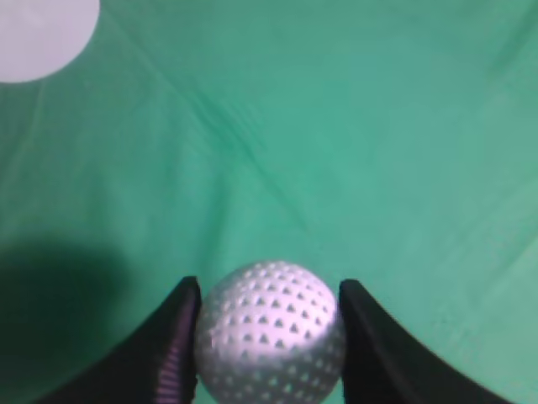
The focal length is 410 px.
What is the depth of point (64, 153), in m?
0.299
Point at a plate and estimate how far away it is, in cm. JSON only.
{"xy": [38, 34], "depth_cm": 33.1}
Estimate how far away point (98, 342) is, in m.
0.254
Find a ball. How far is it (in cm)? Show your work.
Pixel: (271, 331)
Edge pixels: (197, 332), (343, 332)
Span in pixels = 343 − 197 = 146 px
True span ≈ 3.5 cm
Depth = focal length × true span / span in pixels = 410 × 3.5 / 146 = 9.8 cm
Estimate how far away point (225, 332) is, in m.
0.093
